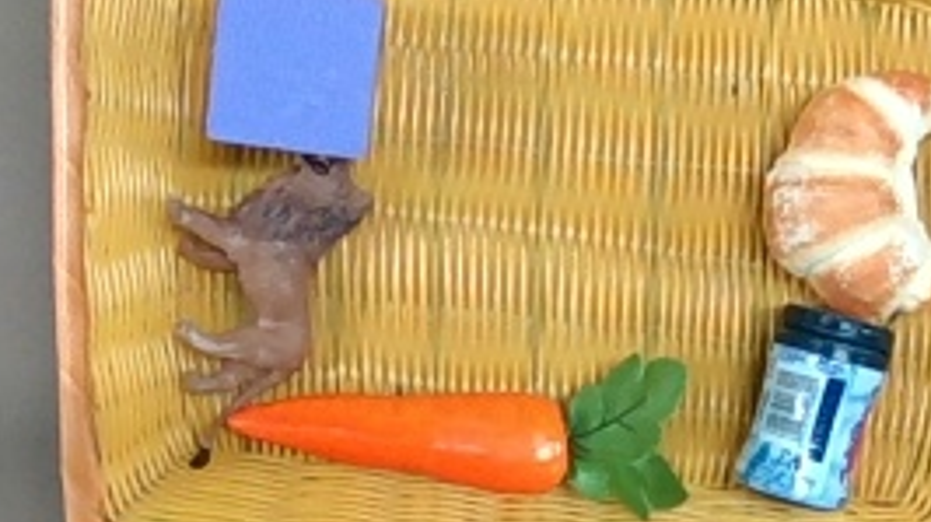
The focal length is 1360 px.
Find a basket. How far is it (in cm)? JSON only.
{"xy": [621, 12], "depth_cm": 56.2}
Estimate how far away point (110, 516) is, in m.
0.530
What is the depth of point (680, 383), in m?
0.554
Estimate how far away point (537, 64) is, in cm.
56.4
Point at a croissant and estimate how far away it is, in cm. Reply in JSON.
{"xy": [848, 232], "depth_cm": 53.2}
